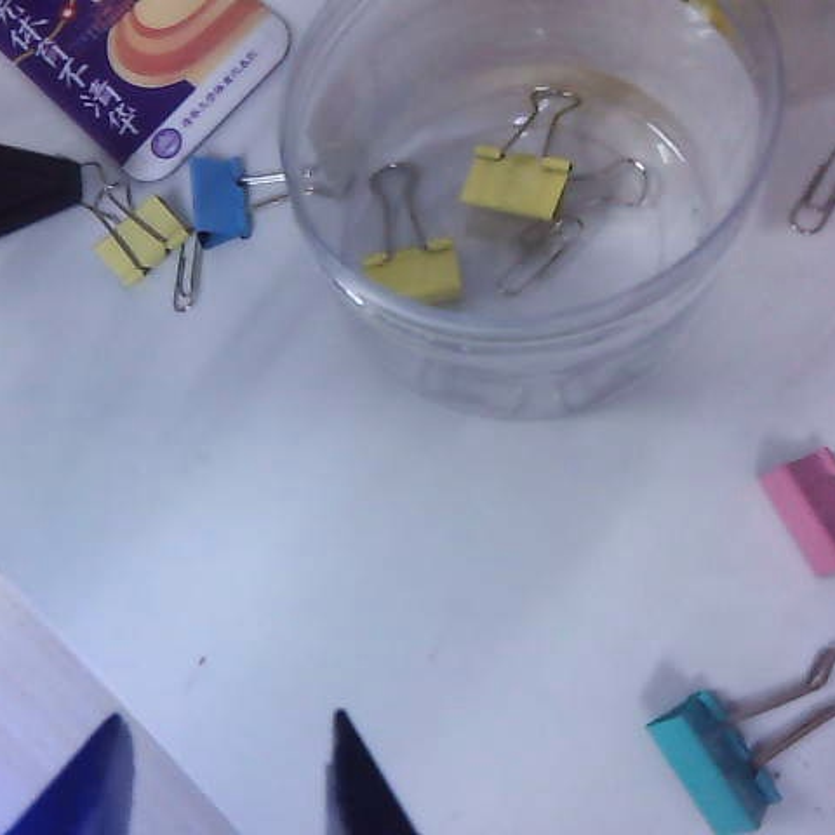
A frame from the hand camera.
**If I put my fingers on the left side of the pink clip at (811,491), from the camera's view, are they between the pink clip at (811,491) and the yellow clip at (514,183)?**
yes

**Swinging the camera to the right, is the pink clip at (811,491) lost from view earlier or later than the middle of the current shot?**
later

